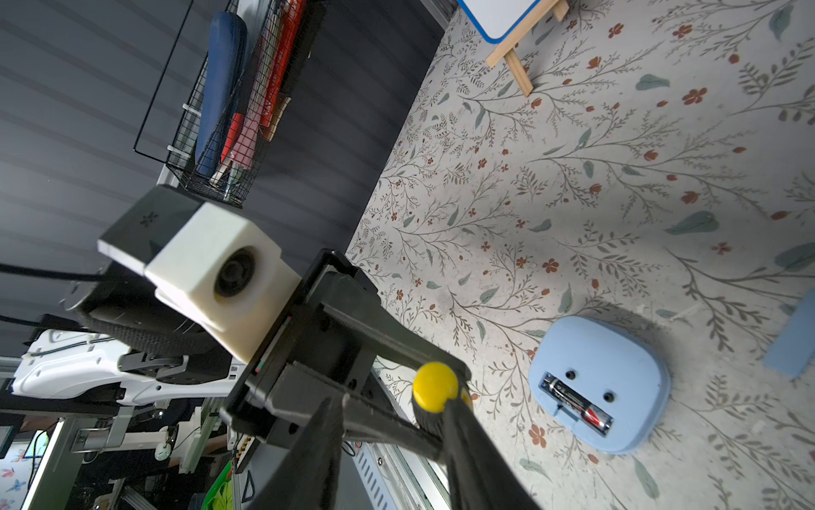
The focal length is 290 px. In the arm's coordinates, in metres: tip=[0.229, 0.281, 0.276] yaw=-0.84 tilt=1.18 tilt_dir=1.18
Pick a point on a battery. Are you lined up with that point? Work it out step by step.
Battery: pixel (577, 404)
Spot straight below the gripper: (432, 414)
Offset right in the image ≈ -0.018 m, after correcting for the viewing angle (in raw pixels, the point is right of the landing spot)
Offset up in the image ≈ 0.013 m
Image right, in the arm's axes = (cos(yaw), sin(yaw)) = (cos(-0.84), sin(-0.84)) = (0.667, -0.745)
Image up, in the arm's axes = (-sin(yaw), cos(yaw)) = (0.745, 0.667)
Move = offset right × image right + offset up × image up = -0.018 × (0.667, -0.745) + 0.013 × (0.745, 0.667) = (-0.002, 0.022) m
New position = tip + move = (0.229, 0.281) + (-0.002, 0.022) = (0.227, 0.303) m
Distance to move = √((-0.002)² + 0.022²) = 0.022 m
Lined up (within 0.02 m)? 0.022 ≥ 0.02, so no
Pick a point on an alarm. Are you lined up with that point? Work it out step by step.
Alarm: pixel (617, 353)
Spot straight below the gripper: (432, 414)
Offset right in the image ≈ 0.024 m
Offset up in the image ≈ 0.047 m
Image right, in the arm's axes = (cos(yaw), sin(yaw)) = (cos(-0.84), sin(-0.84)) = (0.667, -0.745)
Image up, in the arm's axes = (-sin(yaw), cos(yaw)) = (0.745, 0.667)
Move = offset right × image right + offset up × image up = 0.024 × (0.667, -0.745) + 0.047 × (0.745, 0.667) = (0.051, 0.013) m
New position = tip + move = (0.229, 0.281) + (0.051, 0.013) = (0.280, 0.294) m
Distance to move = √(0.051² + 0.013²) = 0.053 m
Lined up (within 0.02 m)? 0.053 ≥ 0.02, so no
